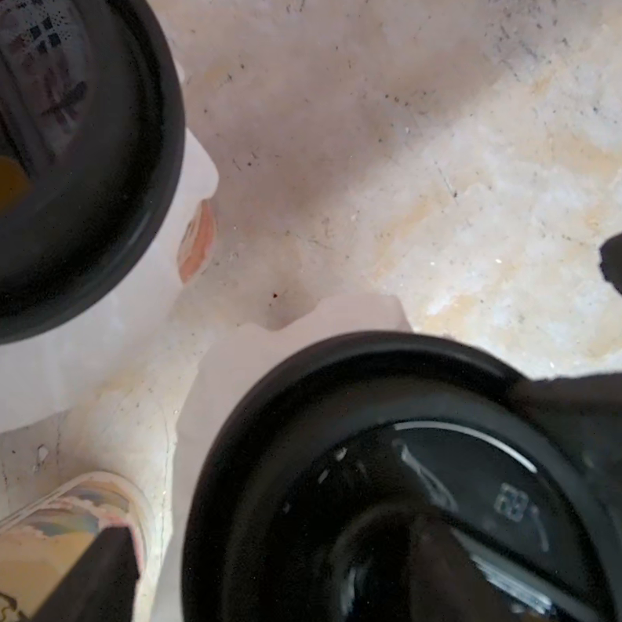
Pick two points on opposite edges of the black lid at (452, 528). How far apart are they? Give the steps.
Real span ≈ 8.0 cm
Endpoints: (187, 535), (620, 525)
Apparent span = √((620 − 187)² + (535 − 525)²) = 433 px
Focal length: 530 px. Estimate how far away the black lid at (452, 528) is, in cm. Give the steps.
Depth = focal length × real span / apparent span = 530 × 8.0 / 433 = 9.8 cm
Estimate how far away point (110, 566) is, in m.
0.085
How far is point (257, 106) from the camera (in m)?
0.293
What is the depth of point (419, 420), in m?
0.098
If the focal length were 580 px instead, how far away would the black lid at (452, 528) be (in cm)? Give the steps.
Depth = focal length × real span / apparent span = 580 × 8.0 / 433 = 10.7 cm
